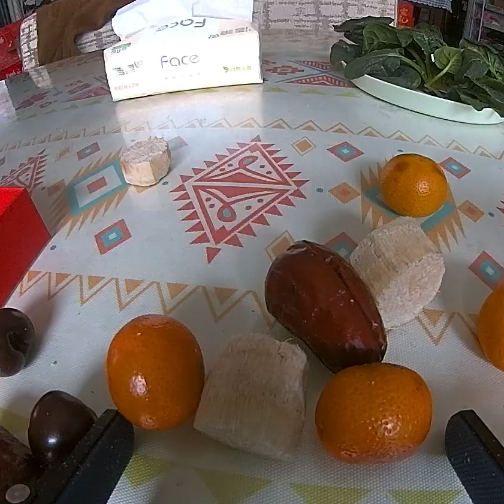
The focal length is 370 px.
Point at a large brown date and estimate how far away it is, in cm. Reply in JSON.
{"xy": [316, 295], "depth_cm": 10.9}
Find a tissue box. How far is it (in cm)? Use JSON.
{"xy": [187, 54], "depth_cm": 24.0}
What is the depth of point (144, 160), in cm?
17.4
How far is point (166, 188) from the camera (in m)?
0.184
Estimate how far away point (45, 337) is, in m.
0.129
